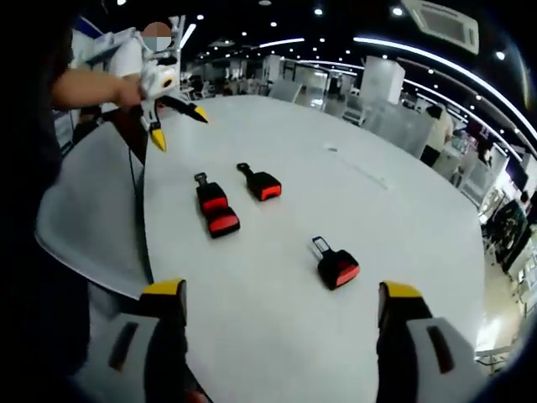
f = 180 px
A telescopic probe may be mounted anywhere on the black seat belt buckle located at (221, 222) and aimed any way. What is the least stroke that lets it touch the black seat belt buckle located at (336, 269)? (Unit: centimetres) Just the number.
12.1
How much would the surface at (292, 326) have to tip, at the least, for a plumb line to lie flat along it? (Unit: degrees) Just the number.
90
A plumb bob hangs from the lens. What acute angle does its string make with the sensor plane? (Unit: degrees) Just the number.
40
